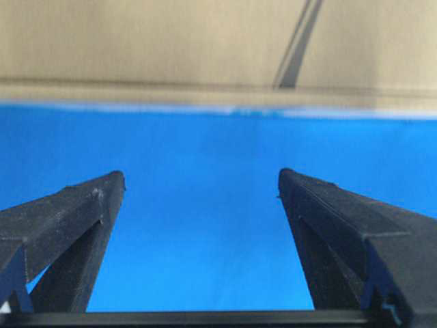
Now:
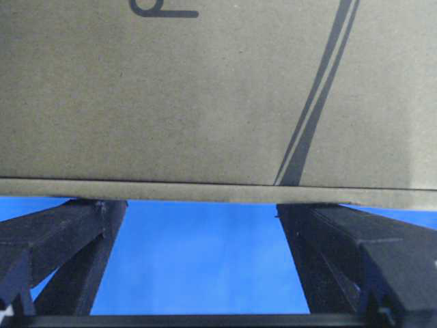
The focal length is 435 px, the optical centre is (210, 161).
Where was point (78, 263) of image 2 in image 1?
on the gripper
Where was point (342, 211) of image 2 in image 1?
on the gripper
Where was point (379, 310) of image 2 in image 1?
on the gripper
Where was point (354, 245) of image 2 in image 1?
on the gripper
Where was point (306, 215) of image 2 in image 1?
on the gripper
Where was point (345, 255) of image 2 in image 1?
on the gripper
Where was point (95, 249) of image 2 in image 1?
on the gripper
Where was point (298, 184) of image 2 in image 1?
moved
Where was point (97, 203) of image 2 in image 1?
on the gripper
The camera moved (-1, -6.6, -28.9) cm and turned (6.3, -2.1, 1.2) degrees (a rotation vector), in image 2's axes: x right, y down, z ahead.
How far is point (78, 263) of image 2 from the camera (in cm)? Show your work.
In image 1: it moves with the camera, so can't triangulate
Depth ≈ 13.3 cm
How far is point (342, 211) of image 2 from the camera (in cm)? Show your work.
In image 1: it moves with the camera, so can't triangulate
Depth ≈ 11.2 cm
